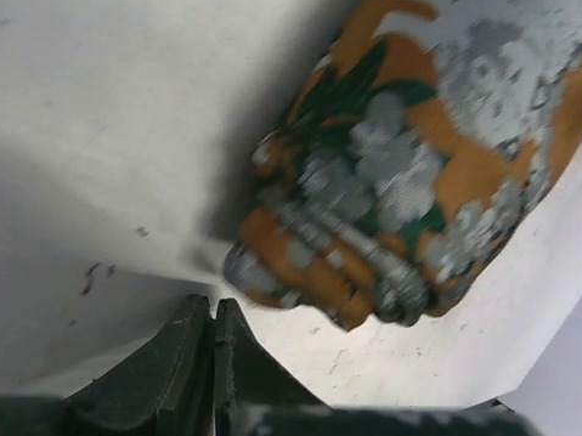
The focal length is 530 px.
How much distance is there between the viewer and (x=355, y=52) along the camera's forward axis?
0.393 ft

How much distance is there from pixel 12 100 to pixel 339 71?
69mm

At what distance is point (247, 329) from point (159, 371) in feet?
0.09

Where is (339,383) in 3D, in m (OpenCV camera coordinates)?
(0.023, 0.081, 0.258)

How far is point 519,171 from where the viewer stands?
12.3 centimetres

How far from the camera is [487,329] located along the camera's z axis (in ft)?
1.40

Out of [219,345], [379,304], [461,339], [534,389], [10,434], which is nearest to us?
[10,434]

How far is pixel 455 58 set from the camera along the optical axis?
114 mm

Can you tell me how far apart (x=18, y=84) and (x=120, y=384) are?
0.173 ft

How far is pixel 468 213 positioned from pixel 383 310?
3.0cm

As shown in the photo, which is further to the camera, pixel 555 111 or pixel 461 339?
pixel 461 339

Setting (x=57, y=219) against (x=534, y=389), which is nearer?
(x=57, y=219)

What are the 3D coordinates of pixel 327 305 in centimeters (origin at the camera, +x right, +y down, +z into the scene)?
(0.9, 2.2, 13.0)

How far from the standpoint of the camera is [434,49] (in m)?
0.11

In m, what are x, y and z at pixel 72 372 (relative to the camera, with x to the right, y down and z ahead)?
(-0.055, 0.039, 0.125)

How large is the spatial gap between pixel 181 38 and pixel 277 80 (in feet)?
0.10

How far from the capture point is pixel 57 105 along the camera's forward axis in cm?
9.2

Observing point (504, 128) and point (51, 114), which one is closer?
point (51, 114)

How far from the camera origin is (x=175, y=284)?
0.14 metres

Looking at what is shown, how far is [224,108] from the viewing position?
0.400 ft

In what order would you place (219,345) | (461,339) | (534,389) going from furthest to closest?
1. (534,389)
2. (461,339)
3. (219,345)

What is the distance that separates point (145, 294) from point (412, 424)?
0.11 m

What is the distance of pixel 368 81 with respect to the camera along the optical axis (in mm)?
117
